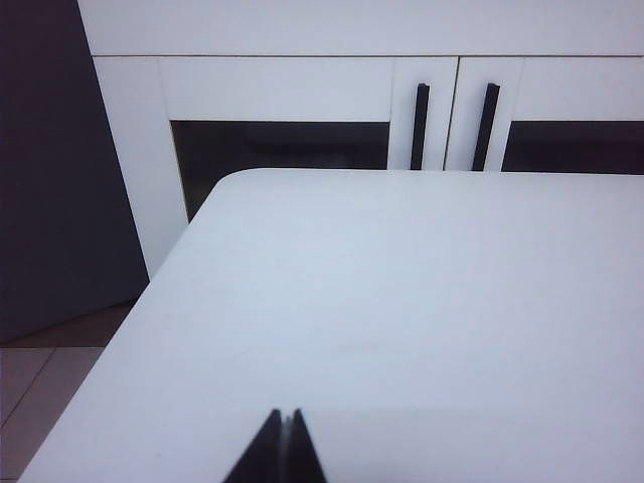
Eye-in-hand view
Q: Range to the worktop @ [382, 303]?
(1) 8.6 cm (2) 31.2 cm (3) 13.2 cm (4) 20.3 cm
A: 2
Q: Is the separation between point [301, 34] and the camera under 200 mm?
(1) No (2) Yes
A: 1
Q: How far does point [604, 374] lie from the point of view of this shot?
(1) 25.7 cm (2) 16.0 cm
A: 1
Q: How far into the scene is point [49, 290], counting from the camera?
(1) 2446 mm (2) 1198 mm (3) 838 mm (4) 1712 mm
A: 2
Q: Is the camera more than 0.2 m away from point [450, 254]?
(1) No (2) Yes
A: 2
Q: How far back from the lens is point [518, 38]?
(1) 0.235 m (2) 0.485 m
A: 2
